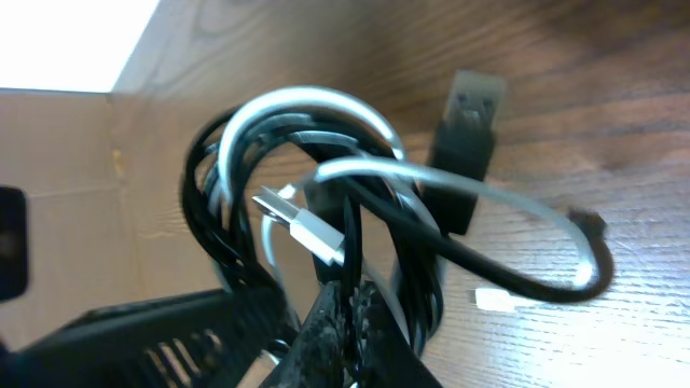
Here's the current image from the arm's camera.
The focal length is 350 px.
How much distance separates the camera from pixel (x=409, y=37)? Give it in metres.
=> 0.225 metres.
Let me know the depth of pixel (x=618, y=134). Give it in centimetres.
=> 15.6 centimetres.
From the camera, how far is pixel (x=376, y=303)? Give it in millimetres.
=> 81 millimetres.
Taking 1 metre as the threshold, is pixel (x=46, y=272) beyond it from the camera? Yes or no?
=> No.
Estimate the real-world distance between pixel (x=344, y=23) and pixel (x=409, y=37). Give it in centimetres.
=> 6.2 centimetres.
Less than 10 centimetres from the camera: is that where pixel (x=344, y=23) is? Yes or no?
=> No.
